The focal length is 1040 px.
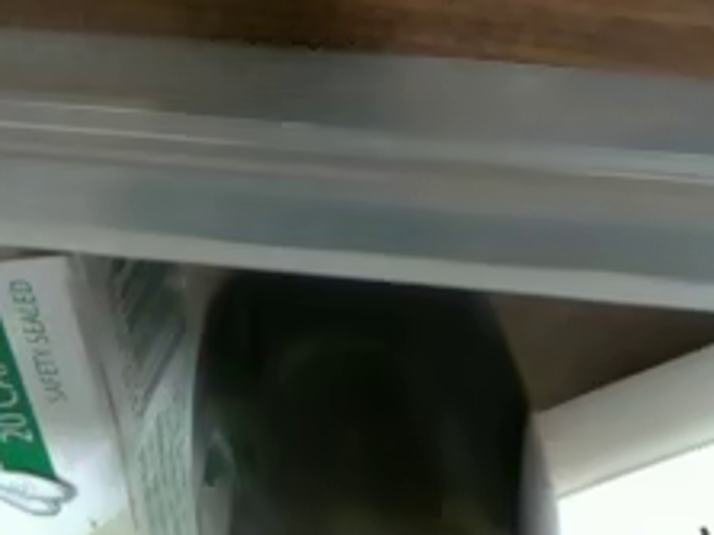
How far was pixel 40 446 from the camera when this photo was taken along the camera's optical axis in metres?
0.128

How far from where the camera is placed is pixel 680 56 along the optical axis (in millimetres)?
149

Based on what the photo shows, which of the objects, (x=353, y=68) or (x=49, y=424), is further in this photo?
(x=353, y=68)

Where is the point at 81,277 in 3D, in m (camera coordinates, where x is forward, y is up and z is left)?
(0.113, -0.001, 0.030)

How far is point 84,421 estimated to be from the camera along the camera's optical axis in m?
0.126

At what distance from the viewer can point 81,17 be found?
0.160 m

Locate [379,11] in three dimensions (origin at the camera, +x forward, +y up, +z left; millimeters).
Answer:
(153, 38, -3)

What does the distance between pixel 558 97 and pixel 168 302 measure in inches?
2.34

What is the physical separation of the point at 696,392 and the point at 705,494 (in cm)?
1.3

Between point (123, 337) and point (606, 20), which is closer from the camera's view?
point (123, 337)

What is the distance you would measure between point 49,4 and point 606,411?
0.103 m

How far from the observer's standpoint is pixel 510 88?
143 mm

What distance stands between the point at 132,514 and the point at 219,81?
0.195 ft

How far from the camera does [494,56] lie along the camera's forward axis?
6.02 inches

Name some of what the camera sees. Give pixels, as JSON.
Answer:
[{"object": "dark bottle", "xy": [363, 421]}]

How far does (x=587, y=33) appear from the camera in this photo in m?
0.150

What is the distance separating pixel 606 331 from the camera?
16.3 cm
